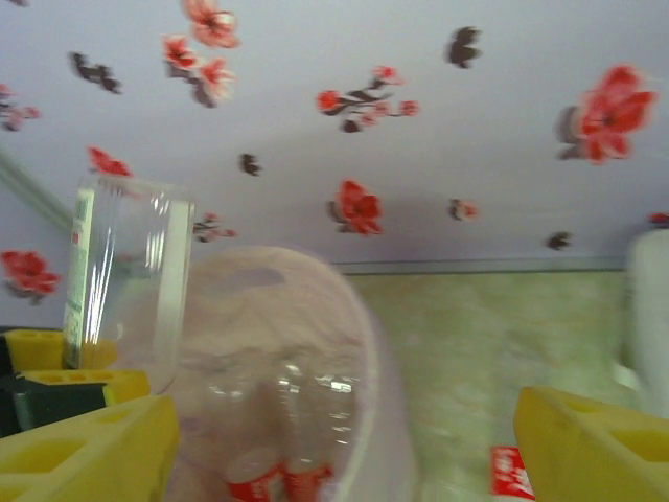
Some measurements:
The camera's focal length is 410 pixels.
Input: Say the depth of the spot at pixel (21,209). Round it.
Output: 30 inches
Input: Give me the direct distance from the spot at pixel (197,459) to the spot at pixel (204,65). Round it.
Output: 18 inches
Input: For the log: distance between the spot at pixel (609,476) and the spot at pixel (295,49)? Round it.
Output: 19 inches
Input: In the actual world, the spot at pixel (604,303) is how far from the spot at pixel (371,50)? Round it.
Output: 17 inches
